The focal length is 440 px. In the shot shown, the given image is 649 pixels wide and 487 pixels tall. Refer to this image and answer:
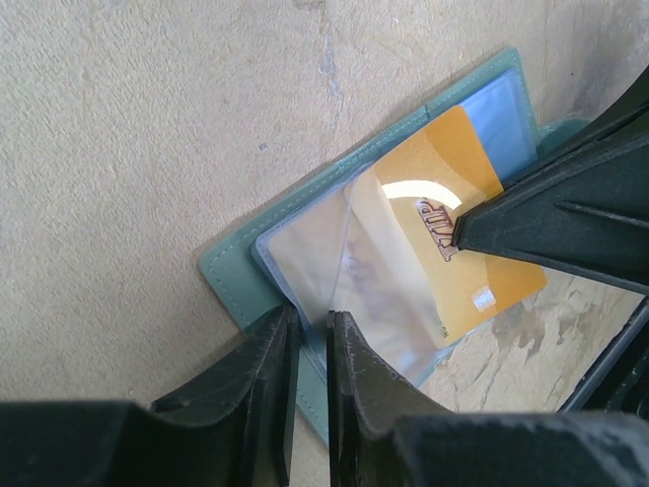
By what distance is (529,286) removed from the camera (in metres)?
0.18

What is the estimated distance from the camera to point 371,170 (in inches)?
5.97

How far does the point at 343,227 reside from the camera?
0.15 metres

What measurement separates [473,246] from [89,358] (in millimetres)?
133

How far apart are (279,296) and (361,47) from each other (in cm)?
9.2

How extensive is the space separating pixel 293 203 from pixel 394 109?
0.06 metres

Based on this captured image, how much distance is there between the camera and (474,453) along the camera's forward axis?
0.100 ft

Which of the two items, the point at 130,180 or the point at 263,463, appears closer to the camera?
the point at 263,463

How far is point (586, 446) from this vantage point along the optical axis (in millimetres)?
31

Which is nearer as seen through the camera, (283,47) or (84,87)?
(84,87)

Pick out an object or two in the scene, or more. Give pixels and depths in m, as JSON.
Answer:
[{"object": "orange-yellow credit card", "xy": [452, 198], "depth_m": 0.163}]

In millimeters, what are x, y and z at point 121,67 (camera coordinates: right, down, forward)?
(-55, -48, 119)

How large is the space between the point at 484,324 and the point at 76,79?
19.1 cm

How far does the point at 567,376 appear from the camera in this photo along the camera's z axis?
0.26 meters

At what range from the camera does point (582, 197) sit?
15.5cm

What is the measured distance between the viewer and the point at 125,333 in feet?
0.43

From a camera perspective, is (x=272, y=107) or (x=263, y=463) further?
(x=272, y=107)

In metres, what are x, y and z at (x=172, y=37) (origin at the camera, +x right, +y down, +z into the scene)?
(-0.043, -0.058, 0.124)
